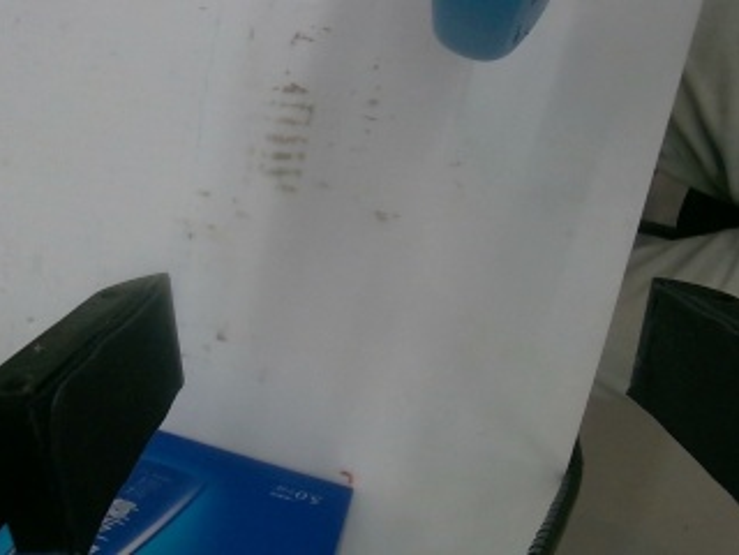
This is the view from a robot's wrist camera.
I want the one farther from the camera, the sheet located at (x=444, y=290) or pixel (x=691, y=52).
Pixel (x=691, y=52)
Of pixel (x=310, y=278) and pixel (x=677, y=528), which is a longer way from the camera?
Pixel (x=677, y=528)
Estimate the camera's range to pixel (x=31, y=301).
37.6 centimetres
